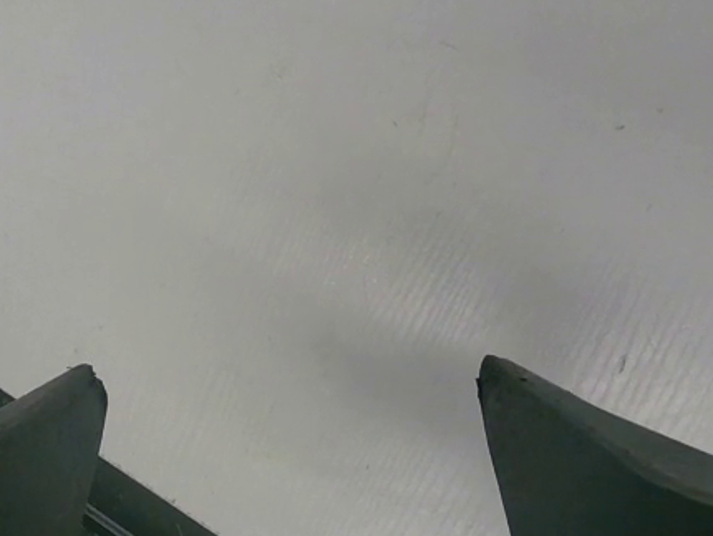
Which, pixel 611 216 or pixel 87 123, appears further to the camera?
pixel 87 123

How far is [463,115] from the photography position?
31.1 cm

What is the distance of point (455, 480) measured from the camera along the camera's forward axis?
29.8 centimetres

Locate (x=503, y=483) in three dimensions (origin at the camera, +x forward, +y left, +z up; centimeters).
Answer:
(13.5, -3.0, -4.5)

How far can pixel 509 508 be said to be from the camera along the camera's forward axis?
131mm

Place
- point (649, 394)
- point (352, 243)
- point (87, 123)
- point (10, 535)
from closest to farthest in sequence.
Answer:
point (10, 535)
point (649, 394)
point (352, 243)
point (87, 123)

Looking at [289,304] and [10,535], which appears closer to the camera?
[10,535]

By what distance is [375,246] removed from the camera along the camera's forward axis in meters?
0.315

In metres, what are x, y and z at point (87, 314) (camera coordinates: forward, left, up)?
(0.350, 0.151, -0.026)

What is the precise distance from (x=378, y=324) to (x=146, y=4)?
220 millimetres

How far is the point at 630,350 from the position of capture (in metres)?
0.286

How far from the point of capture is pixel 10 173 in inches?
14.55

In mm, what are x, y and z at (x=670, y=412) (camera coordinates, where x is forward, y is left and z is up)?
(280, -131, -61)

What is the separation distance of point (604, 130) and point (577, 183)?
0.025 m

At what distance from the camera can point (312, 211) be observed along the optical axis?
0.324m

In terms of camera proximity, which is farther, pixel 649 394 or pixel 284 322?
pixel 284 322

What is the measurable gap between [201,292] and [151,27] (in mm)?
151

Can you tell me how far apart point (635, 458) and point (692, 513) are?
0.018 m

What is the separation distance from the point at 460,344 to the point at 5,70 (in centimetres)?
31.0

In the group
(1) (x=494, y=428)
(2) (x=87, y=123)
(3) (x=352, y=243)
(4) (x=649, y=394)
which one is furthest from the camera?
(2) (x=87, y=123)

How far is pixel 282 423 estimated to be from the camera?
31.9 cm

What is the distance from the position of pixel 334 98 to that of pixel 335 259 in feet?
0.263

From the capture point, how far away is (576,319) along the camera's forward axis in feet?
0.957
